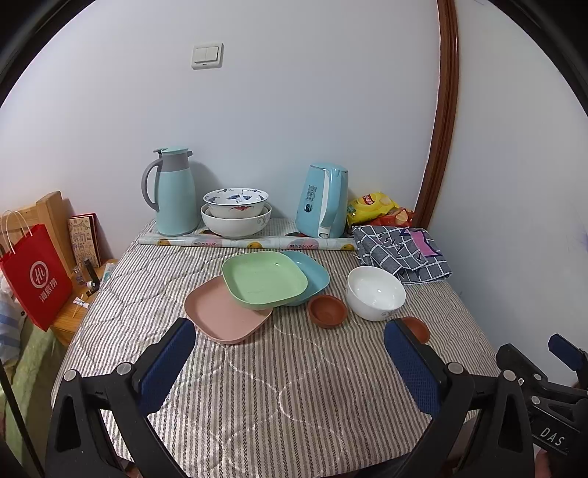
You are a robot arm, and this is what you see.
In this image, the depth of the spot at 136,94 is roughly 440 mm.
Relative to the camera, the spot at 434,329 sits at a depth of 392 mm.
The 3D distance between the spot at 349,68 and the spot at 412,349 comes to 754 mm.
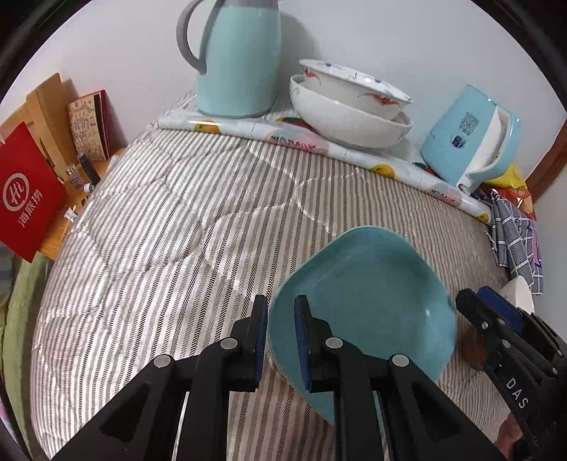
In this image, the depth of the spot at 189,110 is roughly 280 mm.
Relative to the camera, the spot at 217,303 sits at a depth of 164 mm.
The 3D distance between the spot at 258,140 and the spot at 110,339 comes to 279 mm.
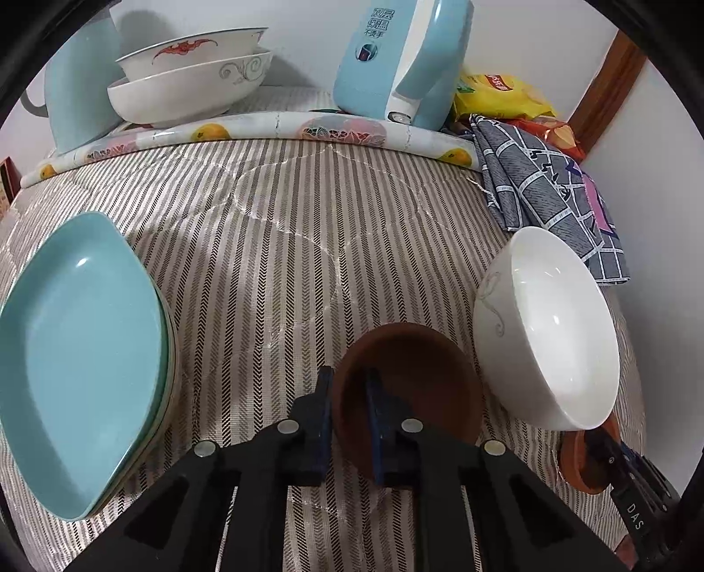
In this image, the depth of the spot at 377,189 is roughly 203 mm.
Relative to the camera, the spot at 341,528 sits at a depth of 96 mm.
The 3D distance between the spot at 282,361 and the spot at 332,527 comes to 88 mm.
